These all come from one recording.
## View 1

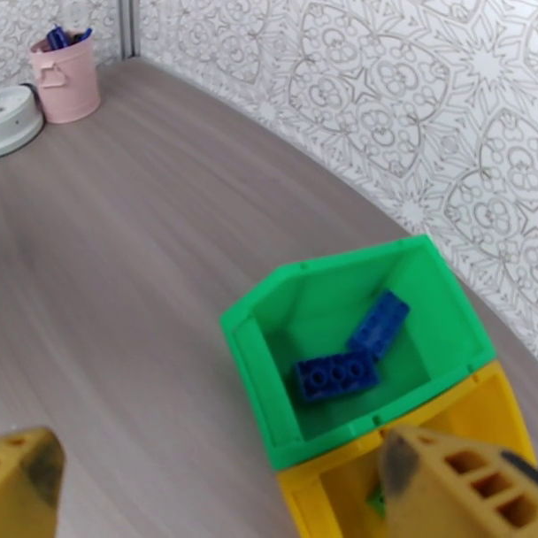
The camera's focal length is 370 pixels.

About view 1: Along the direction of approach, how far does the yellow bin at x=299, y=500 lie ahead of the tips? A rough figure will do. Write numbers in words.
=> Fifty millimetres.
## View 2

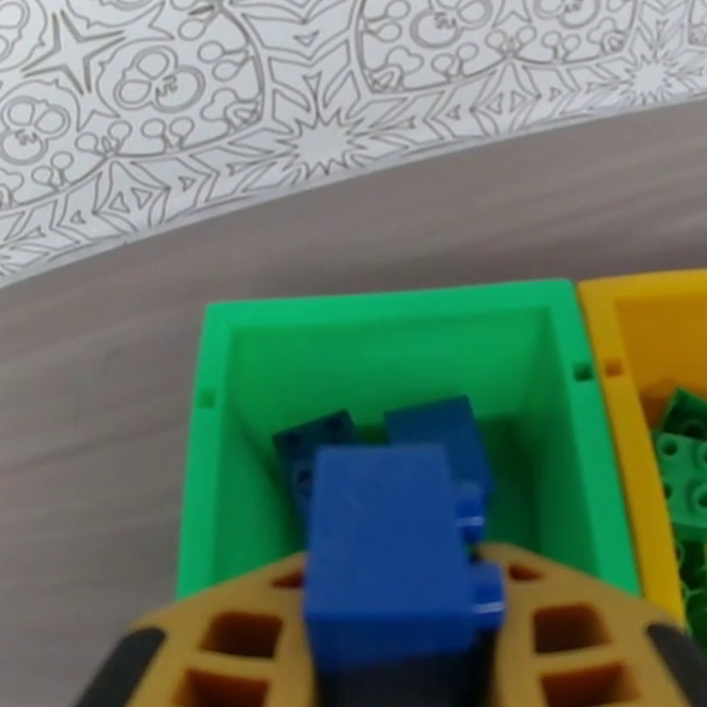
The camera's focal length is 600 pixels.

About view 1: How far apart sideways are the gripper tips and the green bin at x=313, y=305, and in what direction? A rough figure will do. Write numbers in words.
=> Sixty-eight millimetres to the right.
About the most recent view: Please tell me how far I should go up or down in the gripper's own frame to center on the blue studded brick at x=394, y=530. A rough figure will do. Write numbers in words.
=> Twenty-seven millimetres up.
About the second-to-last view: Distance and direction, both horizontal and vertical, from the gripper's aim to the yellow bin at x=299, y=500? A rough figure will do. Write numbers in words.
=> Forty-five millimetres to the right, one hundred thirty-two millimetres down.
